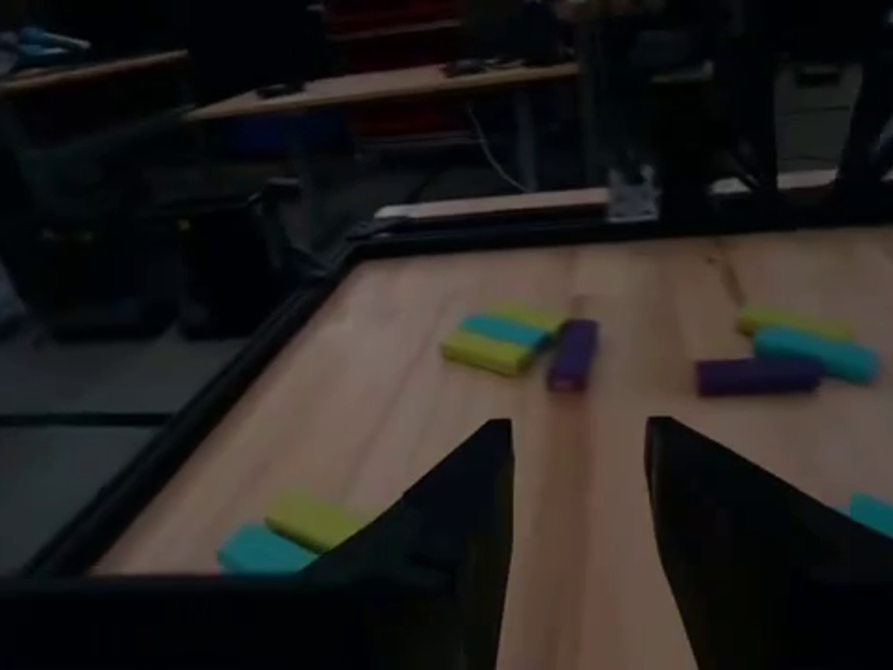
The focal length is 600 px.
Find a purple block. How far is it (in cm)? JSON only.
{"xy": [752, 375], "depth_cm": 38.8}
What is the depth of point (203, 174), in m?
3.612
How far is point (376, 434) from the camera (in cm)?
40.6
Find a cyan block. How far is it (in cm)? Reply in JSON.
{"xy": [255, 551], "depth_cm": 31.1}
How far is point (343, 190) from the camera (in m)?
3.617
